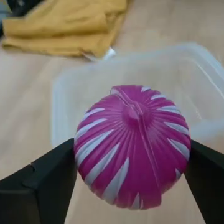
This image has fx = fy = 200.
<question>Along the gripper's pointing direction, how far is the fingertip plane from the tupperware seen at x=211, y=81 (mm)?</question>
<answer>about 165 millimeters</answer>
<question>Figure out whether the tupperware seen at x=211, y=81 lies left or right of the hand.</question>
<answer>right</answer>
